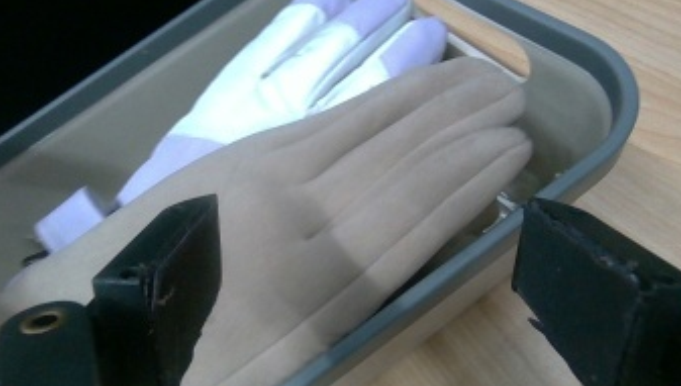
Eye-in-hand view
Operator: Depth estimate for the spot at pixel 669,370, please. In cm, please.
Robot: 6.8
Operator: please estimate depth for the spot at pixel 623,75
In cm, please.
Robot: 14.5
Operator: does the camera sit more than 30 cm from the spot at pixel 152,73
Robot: no
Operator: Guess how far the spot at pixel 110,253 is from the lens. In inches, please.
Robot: 6.0
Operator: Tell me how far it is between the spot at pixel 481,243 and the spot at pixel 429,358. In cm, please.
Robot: 9.3
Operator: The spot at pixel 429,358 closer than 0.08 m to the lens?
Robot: no
